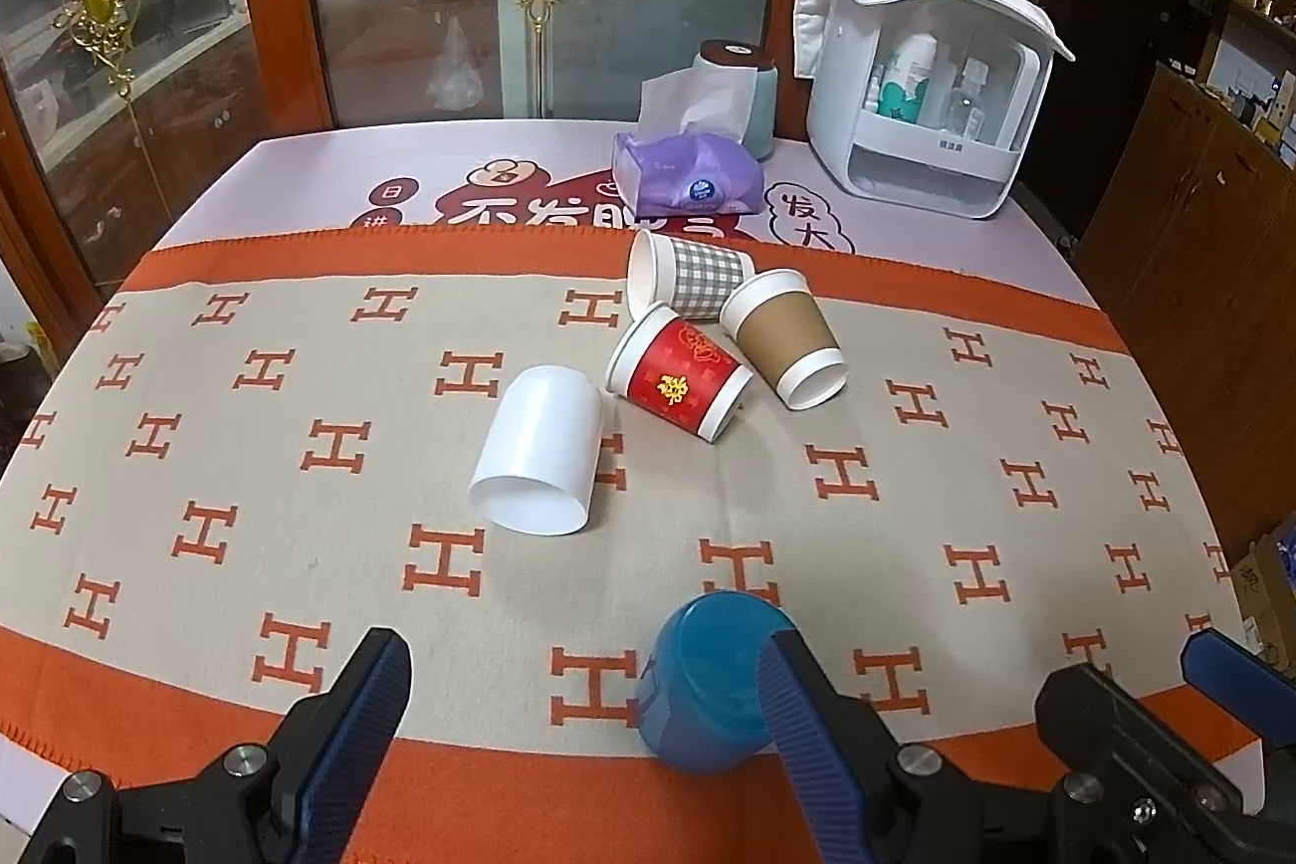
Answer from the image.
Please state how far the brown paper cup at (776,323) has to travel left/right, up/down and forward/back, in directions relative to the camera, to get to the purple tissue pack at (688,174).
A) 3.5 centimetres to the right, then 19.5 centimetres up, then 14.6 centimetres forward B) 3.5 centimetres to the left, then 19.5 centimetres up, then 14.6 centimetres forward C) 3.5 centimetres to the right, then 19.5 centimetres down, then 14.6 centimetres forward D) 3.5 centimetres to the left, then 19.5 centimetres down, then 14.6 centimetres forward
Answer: B
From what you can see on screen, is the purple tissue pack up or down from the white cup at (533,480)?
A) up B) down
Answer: A
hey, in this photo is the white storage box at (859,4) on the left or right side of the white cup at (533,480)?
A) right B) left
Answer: A
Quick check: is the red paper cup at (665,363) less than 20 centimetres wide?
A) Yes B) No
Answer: A
